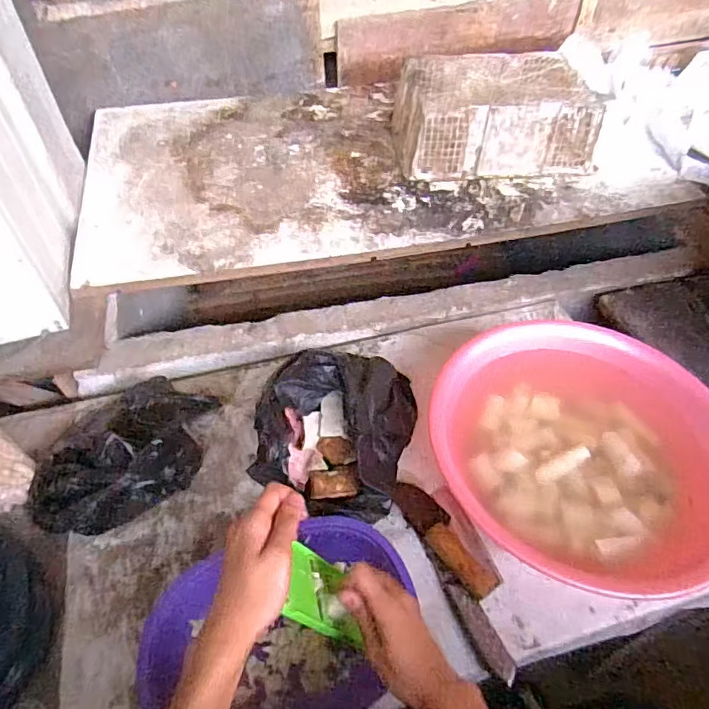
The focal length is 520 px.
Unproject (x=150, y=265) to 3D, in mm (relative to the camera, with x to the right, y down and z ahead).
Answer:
(-395, -173, 1008)

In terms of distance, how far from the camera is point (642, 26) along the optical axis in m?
1.73

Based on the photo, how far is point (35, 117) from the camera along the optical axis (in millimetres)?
994

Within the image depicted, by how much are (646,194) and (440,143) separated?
48.7 centimetres

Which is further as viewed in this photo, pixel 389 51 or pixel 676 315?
pixel 389 51

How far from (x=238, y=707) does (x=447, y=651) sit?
10.05 inches

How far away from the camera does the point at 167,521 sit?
730 mm

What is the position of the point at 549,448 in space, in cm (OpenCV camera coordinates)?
(28.0, 13.5, 74.3)

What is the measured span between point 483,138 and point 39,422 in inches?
41.52

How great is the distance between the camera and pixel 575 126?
118.0cm

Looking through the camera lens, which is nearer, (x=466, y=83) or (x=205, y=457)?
(x=205, y=457)

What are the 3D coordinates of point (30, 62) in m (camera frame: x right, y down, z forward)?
(-0.639, -0.577, 1.025)

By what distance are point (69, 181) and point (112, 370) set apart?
463 mm

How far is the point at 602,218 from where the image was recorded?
1.14 metres

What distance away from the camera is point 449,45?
156.2 cm

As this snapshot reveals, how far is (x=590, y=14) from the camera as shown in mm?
1654

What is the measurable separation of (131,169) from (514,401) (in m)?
1.01

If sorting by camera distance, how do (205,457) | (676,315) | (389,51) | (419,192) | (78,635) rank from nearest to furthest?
(78,635) < (205,457) < (676,315) < (419,192) < (389,51)

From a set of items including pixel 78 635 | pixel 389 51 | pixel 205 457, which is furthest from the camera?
pixel 389 51

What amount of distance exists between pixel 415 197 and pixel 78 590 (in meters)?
0.98

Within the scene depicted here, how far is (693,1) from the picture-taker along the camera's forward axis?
1736mm

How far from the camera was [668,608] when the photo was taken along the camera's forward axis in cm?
67.9
